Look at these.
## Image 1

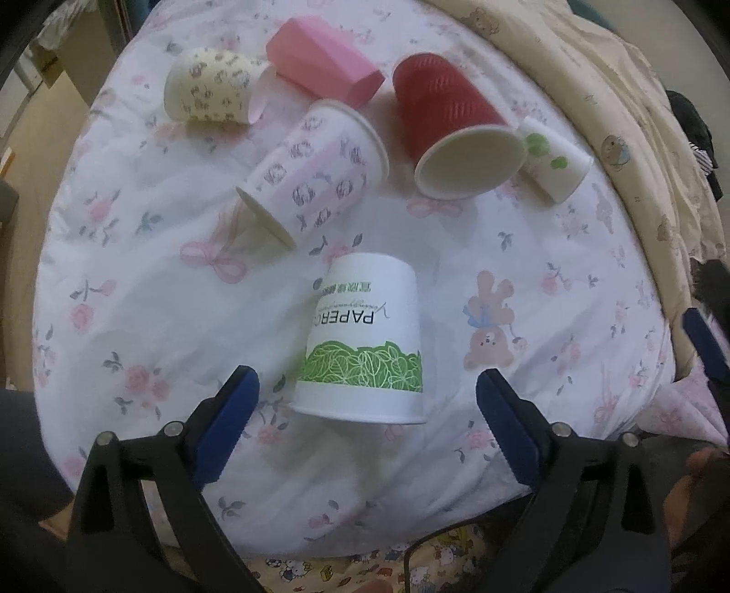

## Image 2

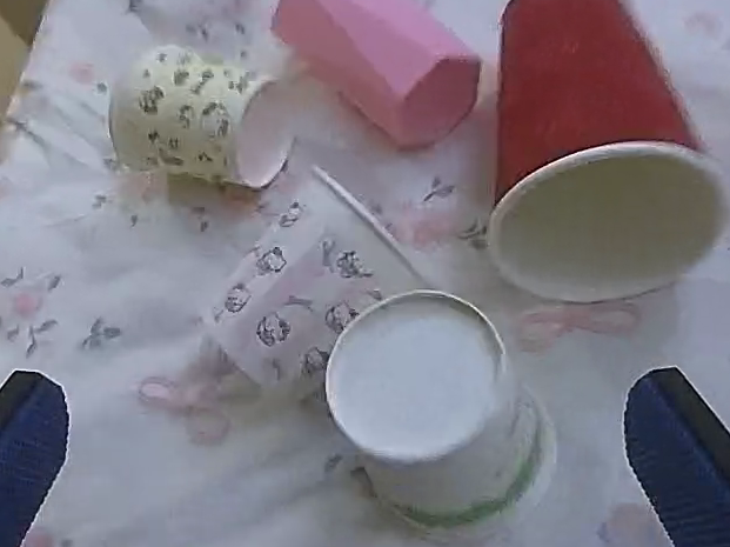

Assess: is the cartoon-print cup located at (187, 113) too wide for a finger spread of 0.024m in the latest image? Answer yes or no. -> Yes
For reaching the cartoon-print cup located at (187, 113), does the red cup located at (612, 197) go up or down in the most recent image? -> Up
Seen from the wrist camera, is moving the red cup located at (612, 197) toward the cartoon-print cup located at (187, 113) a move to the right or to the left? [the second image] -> Left
